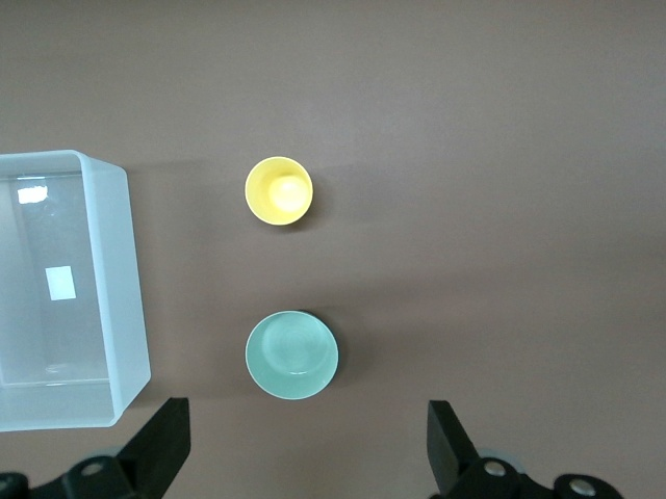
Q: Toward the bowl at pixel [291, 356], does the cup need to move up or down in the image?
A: down
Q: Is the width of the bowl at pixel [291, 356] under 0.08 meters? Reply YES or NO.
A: NO
